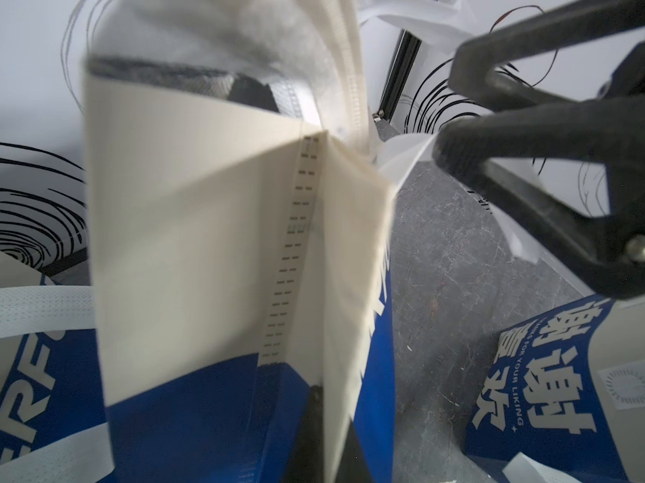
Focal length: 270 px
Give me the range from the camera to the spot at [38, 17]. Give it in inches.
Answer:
Roughly 9.9 inches from the viewpoint.
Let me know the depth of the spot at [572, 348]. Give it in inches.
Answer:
I'd estimate 9.8 inches.
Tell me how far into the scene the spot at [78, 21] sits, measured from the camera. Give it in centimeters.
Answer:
About 26.8 centimeters from the camera.
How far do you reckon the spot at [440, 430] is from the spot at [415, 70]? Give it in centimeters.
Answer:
Best guess: 65.6 centimeters.
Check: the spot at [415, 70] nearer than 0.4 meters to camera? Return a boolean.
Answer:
false
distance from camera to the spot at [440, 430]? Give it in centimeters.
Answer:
35.4 centimeters, roughly.
